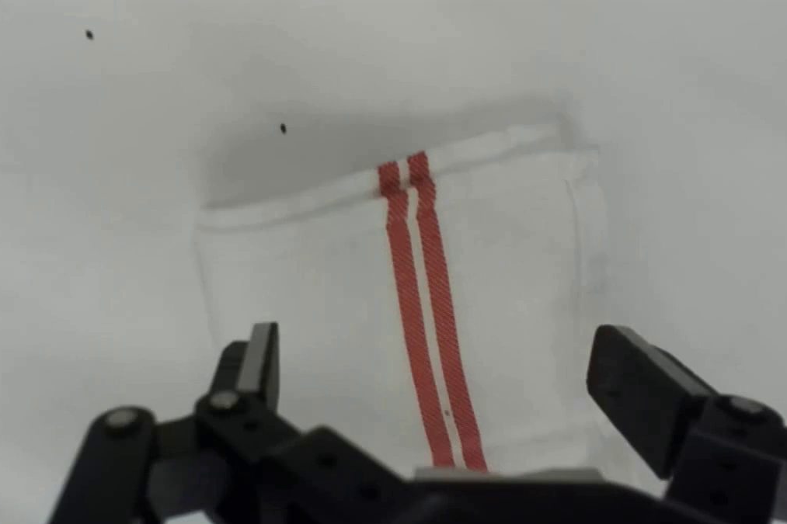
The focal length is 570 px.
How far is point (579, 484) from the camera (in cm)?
9.7
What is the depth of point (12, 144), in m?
0.217
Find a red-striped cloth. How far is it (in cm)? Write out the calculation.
Location: (419, 268)
Endpoints: (214, 332), (602, 291)
Size in the image = sqrt((602 - 214)**2 + (332 - 291)**2) = 390 px
Physical size ~ 18.4 cm
Distance from the camera = focal length * physical size / size in the image = 570 * 18.4 / 390 = 26.9 cm
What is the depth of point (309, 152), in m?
0.236
